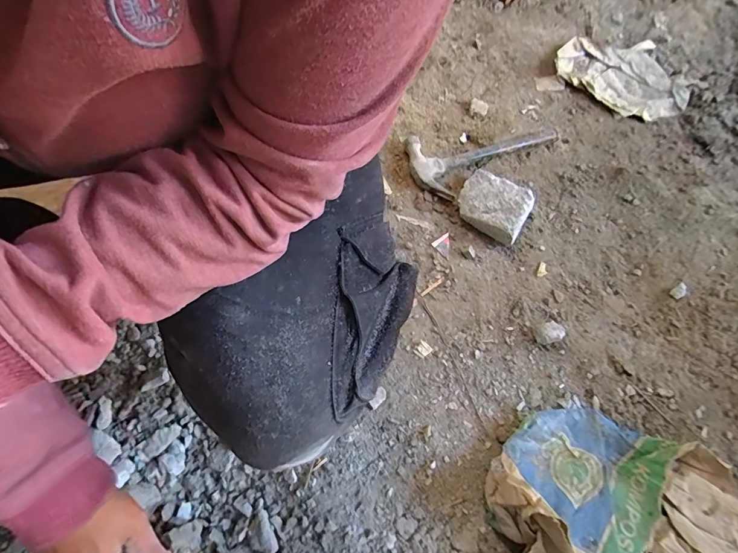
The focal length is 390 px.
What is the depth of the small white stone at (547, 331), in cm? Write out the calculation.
Opposite edges: (534, 338), (564, 328)
Actual size ≈ 4.6 cm
Size in the image = √((564 - 534)² + (338 - 328)²) = 32 px
Depth = focal length × actual size / size in the image = 390 × 4.6 / 32 = 56.1 cm
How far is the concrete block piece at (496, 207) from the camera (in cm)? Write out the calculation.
Opposite edges: (461, 188), (525, 222)
Actual size ≈ 12.0 cm
Size in the image = √((525 - 461)² + (222 - 188)²) = 72 px
Depth = focal length × actual size / size in the image = 390 × 12.0 / 72 = 65.0 cm
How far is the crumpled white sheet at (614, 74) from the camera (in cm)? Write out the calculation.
Opposite edges: (559, 76), (686, 83)
Actual size ≈ 25.6 cm
Size in the image = √((686 - 559)² + (83 - 76)²) = 127 px
Depth = focal length × actual size / size in the image = 390 × 25.6 / 127 = 78.6 cm
